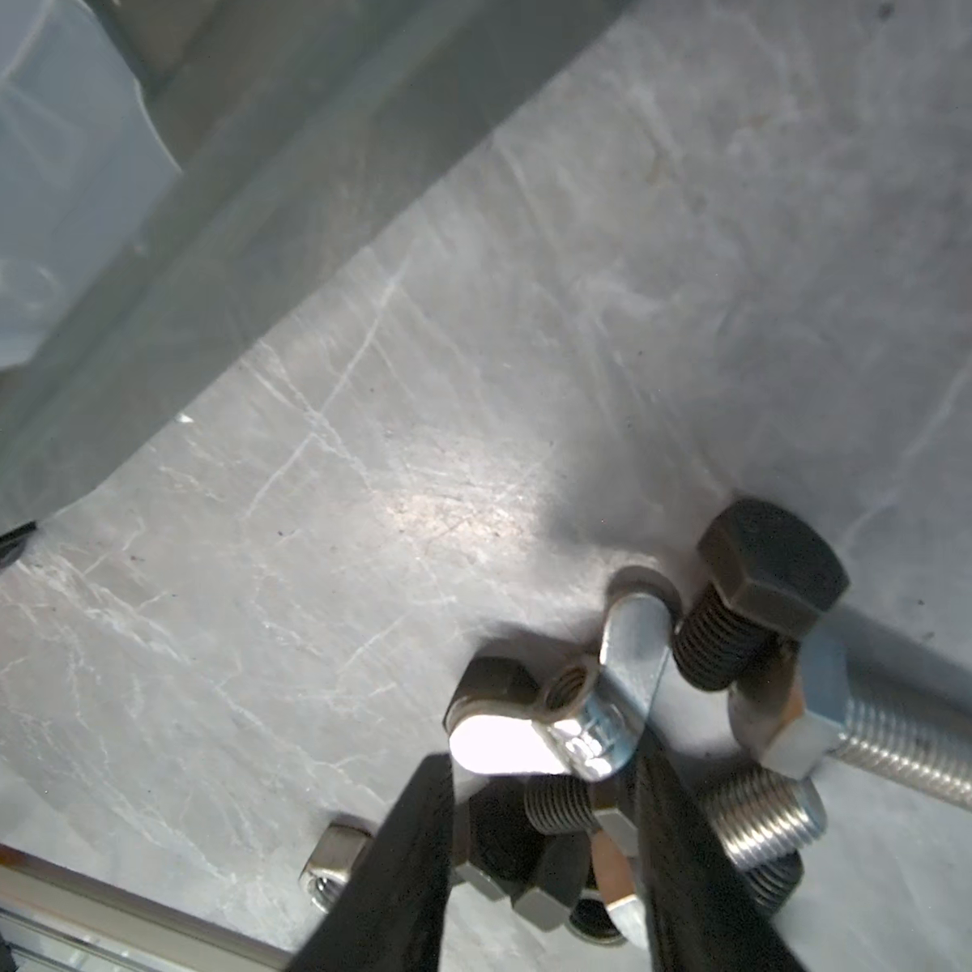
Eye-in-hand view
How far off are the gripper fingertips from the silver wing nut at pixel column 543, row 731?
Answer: ~2.0 cm
